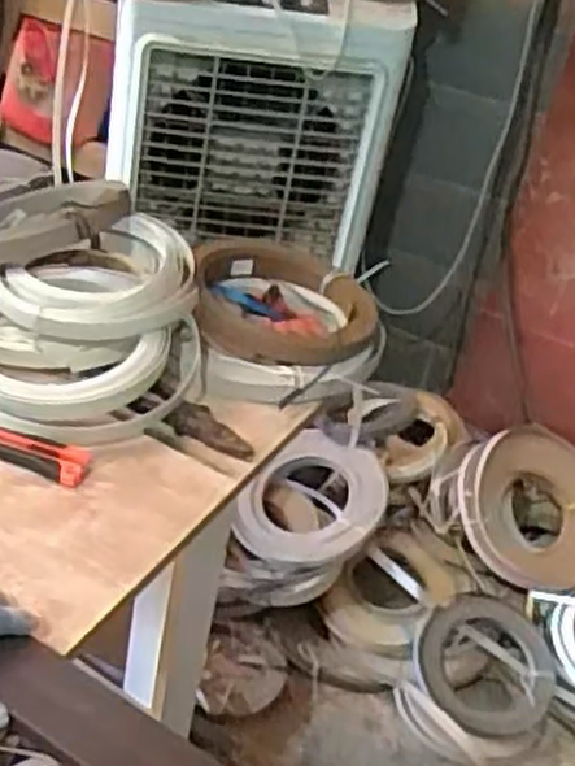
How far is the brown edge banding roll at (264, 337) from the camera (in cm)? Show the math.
Endpoints: (197, 300), (379, 315)
True size ≈ 20.2 cm
Size in the image = √((379 − 197)² + (315 − 300)²) = 183 px
Focal length ≈ 930 px
Depth = focal length × true size / size in the image = 930 × 20.2 / 183 = 102.7 cm
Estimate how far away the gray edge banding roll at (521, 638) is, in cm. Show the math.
Endpoints: (483, 595), (483, 737)
True size ≈ 24.6 cm
Size in the image = 737 − 595 = 142 px
Depth = focal length × true size / size in the image = 930 × 24.6 / 142 = 161.1 cm
